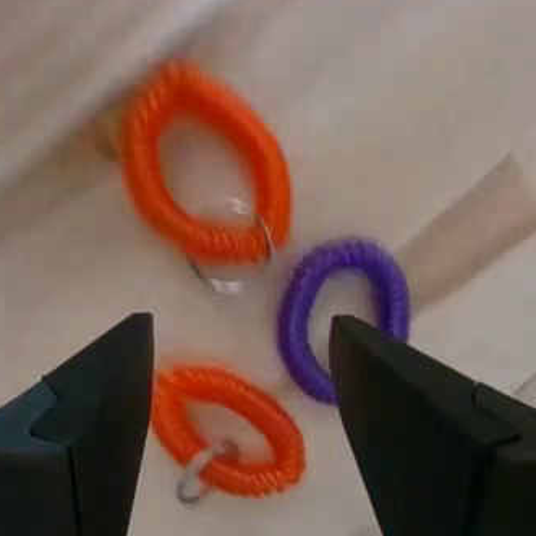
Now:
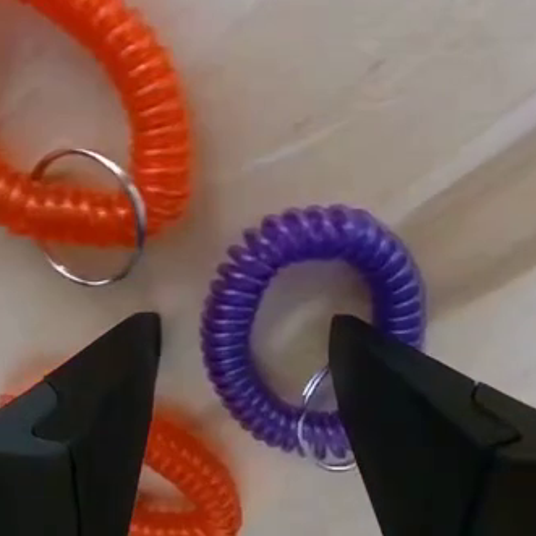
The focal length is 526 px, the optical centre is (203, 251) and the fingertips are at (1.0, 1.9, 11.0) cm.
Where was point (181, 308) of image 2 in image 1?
[267, 307]
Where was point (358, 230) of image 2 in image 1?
[371, 255]
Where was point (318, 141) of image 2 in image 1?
[351, 202]
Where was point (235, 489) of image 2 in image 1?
[302, 439]
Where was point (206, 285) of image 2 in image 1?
[280, 292]
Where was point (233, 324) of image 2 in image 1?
[296, 318]
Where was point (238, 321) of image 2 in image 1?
[299, 316]
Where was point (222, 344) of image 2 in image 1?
[289, 332]
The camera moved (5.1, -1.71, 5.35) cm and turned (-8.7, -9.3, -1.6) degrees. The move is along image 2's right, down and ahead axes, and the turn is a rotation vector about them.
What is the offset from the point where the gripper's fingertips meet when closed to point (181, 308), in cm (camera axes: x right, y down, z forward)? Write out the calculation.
Same point in image 1: (267, 307)
Lens distortion: small
Corrected for the turn = (267, 307) rotated by (8.7, 9.3, 1.6) degrees = (355, 230)
Parallax in x = 355 - 181 = 174 px
Pixels from centre = 355 - 203 = 152 px
Depth = (focal length · move right - pixels from centre · move ahead) / parallax = (526 · 5.1 - 152 · 5.35) / 174 = (2682.6 - 813.2) / 174 = 1869.4 / 174 = 10.7 cm
Right of the camera = (x - centre x) · depth / focal length = (181 - 203) · 10.7 / 526 = -0.4 cm
Down from the camera = (y - centre y) · depth / focal length = (308 - 251) · 10.7 / 526 = 1.2 cm
Offset = (right, down, depth) - fingertips = (-0.4, 1.2, 10.7) - (1.0, 1.9, 11.0) = (-1.4, -0.7, -0.3) cm
Would closing now pinch that exact spot? yes
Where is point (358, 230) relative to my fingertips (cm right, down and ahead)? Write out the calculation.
Same point in image 1: (371, 255)
Lens distortion: small
Corrected for the turn = (371, 255) rotated by (8.7, 9.3, 1.6) degrees = (475, 178)
Parallax in x = 475 - 358 = 117 px
Pixels from centre = 475 - 203 = 272 px
Depth = (focal length · move right - pixels from centre · move ahead) / parallax = (526 · 5.1 - 272 · 5.35) / 117 = (2682.6 - 1455.2) / 117 = 1227.4 / 117 = 10.5 cm
Right of the camera = (x - centre x) · depth / focal length = (358 - 203) · 10.5 / 526 = 3.1 cm
Down from the camera = (y - centre y) · depth / focal length = (230 - 251) · 10.5 / 526 = -0.4 cm
Offset = (right, down, depth) - fingertips = (3.1, -0.4, 10.5) - (1.0, 1.9, 11.0) = (2.1, -2.3, -0.5) cm
Would closing now pinch that exact spot? no
